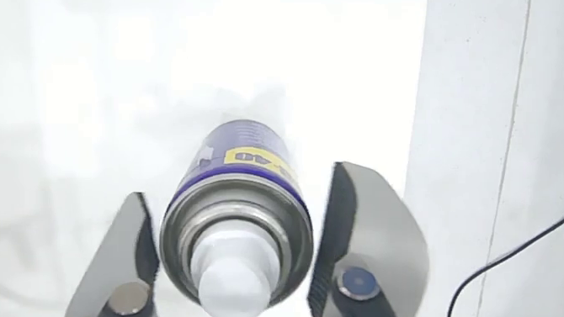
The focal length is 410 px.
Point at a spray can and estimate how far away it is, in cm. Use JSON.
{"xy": [235, 243], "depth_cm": 9.5}
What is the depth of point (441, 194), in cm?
85.2
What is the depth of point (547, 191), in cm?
86.7
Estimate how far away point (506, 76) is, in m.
0.796
